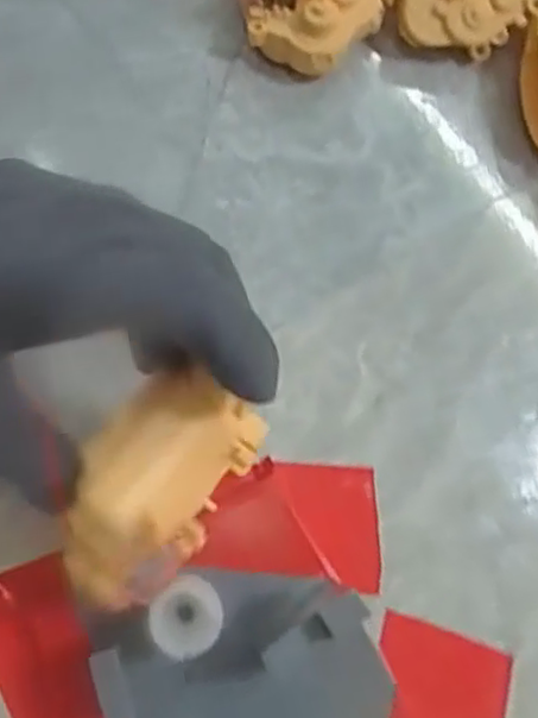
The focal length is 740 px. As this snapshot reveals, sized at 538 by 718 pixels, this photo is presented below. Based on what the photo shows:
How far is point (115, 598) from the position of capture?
0.24m

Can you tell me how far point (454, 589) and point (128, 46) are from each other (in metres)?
0.29

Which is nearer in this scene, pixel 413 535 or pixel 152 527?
pixel 152 527

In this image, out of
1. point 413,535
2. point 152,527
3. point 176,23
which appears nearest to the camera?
point 152,527

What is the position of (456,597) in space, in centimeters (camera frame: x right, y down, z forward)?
(6.9, 8.8, 31.9)

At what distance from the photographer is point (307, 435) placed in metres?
0.33

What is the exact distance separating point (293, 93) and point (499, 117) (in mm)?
102

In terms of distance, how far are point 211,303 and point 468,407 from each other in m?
0.18

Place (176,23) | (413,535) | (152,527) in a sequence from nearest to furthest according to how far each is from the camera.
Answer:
(152,527) → (413,535) → (176,23)

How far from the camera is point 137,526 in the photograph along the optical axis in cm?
21.2

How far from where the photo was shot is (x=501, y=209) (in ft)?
1.18

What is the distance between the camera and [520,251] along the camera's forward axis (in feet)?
1.17

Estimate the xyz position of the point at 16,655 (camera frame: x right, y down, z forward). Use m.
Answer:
(-0.098, 0.111, 0.293)

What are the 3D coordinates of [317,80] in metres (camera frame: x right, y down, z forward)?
(0.025, -0.142, 0.364)

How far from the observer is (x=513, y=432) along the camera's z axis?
0.34 metres

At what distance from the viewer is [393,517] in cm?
32.3

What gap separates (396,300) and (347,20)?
13.4 cm

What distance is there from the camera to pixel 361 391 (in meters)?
0.33

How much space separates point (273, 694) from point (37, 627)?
9.1 cm

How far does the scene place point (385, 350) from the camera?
1.105ft

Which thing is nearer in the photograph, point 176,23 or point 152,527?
point 152,527

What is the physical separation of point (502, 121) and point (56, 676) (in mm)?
317
